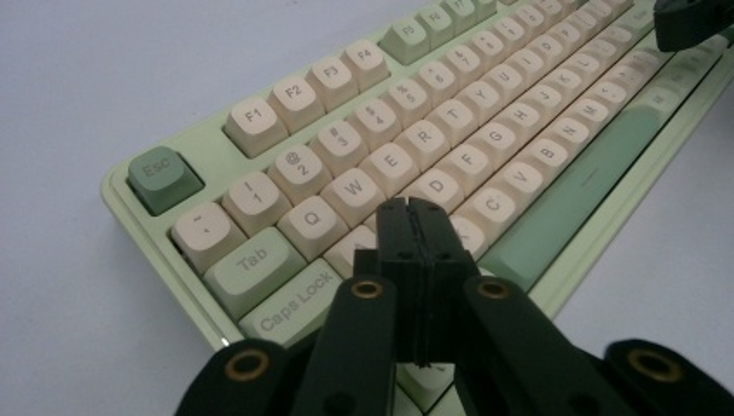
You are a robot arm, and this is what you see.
Query: From where this photo was taken, how far away is the point at (x=411, y=331)? (Unit: centimeters)
Result: The camera's distance to the point at (x=411, y=331) comes out to 7.6 cm.
Query: What is the direct line distance between the point at (x=582, y=248) and the point at (x=411, y=331)? (Unit: centimeters)
Result: The vector from the point at (x=582, y=248) to the point at (x=411, y=331) has a length of 9.2 cm.
Query: The point at (x=433, y=123) is how far from the point at (x=19, y=363)? (Unit: centimeters)
Result: The vector from the point at (x=19, y=363) to the point at (x=433, y=123) has a length of 17.0 cm.
Query: Estimate depth: the point at (x=258, y=253). (Unit: centimeters)
Result: The camera sees the point at (x=258, y=253) at a depth of 11.7 cm.
Query: depth of the point at (x=404, y=221)
(Unit: centimeters)
Result: From the look of it, the point at (x=404, y=221) is 8.9 cm from the camera.
